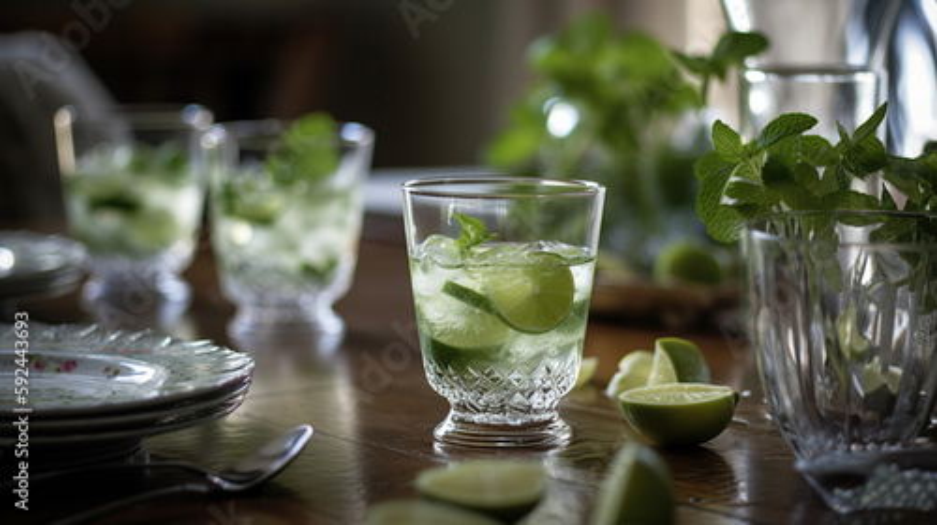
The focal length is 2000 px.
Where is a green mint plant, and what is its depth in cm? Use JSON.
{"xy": [619, 126], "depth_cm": 112.8}
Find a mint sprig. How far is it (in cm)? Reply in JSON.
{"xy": [306, 150], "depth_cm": 98.4}
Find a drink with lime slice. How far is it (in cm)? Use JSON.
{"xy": [503, 300], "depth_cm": 70.5}
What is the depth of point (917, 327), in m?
0.670
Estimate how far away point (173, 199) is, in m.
1.078
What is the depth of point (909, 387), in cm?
66.8
